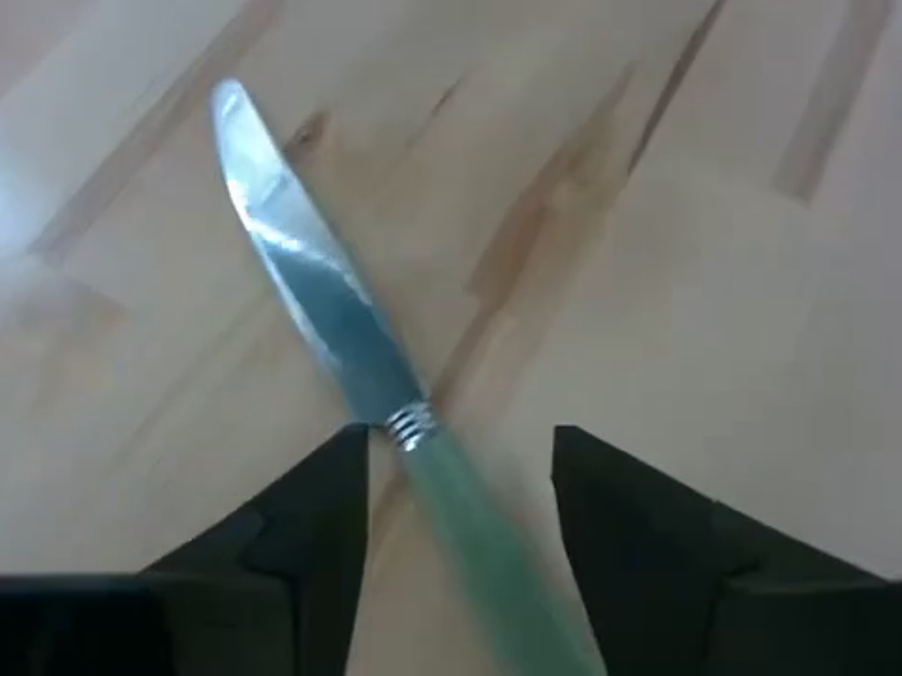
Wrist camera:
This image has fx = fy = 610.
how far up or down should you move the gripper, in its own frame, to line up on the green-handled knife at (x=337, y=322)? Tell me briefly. 1.0 centimeters up relative to the gripper axis.
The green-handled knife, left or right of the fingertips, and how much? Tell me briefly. From here, 2.7 centimeters to the left.
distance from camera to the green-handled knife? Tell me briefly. About 14.9 centimeters from the camera.
